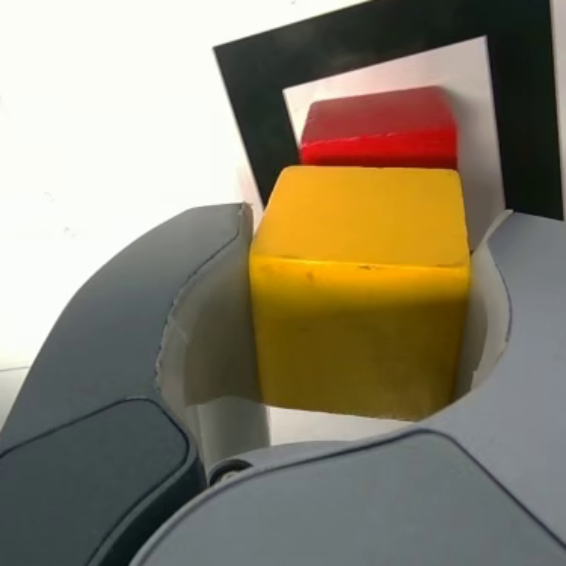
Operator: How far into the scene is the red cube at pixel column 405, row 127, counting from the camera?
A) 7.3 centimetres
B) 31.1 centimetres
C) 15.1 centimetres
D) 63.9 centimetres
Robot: C
